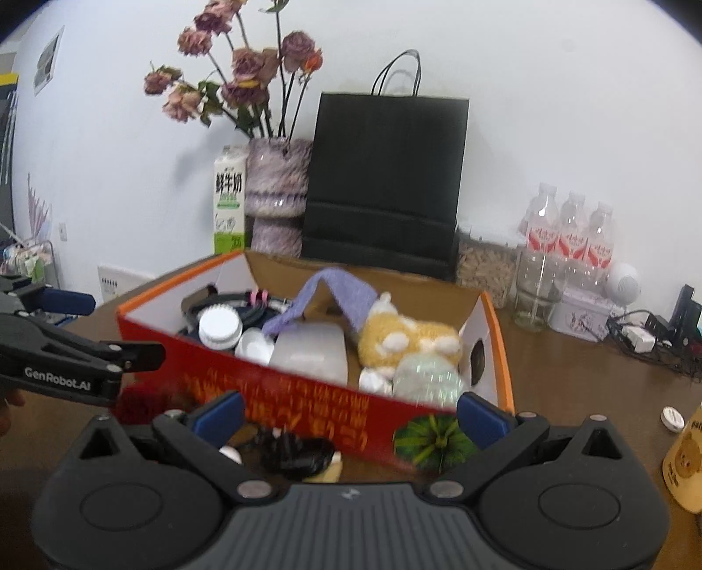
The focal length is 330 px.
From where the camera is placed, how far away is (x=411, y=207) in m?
0.484

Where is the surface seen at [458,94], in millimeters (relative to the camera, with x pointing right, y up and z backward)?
(195, 407, -473)

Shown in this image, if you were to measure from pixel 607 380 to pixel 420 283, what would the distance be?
0.959 feet

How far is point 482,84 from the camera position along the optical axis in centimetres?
44.9

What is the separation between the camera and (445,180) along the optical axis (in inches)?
17.52

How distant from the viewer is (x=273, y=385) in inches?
8.18

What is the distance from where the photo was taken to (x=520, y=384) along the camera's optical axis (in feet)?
1.057

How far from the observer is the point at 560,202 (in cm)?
47.4

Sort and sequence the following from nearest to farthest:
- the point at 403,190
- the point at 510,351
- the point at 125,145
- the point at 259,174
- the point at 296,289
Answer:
the point at 510,351, the point at 296,289, the point at 403,190, the point at 259,174, the point at 125,145

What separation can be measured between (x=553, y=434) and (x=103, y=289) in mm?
1444

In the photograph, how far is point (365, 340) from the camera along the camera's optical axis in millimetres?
297

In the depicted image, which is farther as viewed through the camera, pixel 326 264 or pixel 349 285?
pixel 326 264

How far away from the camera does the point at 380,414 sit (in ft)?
0.634

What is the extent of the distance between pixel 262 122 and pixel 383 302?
15.81 inches

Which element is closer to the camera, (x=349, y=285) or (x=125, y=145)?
(x=349, y=285)

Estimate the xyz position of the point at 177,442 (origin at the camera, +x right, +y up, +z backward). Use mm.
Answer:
(-43, -31, -69)

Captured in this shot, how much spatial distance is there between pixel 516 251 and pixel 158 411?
50.6cm

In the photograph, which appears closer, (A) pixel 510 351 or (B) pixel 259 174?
(A) pixel 510 351

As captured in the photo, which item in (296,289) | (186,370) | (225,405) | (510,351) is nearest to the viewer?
(225,405)

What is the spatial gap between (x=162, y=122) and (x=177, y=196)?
0.236 metres

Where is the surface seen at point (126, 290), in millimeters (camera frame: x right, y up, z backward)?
(-821, 93, -978)

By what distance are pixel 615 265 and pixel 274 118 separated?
27.26 inches

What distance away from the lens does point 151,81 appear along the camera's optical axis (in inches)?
16.63
